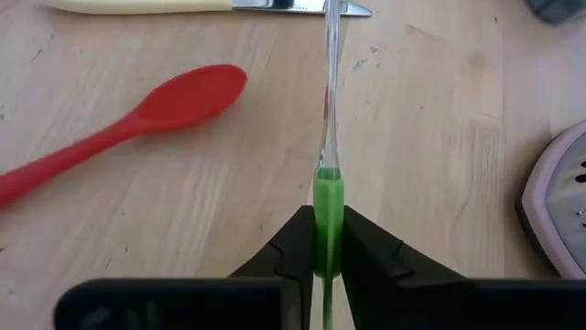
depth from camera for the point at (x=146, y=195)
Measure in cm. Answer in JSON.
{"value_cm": 15.2}

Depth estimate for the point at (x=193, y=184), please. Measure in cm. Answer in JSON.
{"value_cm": 15.9}

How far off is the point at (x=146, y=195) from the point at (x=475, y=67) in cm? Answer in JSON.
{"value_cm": 26.1}

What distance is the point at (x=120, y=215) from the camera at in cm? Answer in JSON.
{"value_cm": 14.6}

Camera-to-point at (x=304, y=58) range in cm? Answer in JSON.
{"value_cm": 20.1}

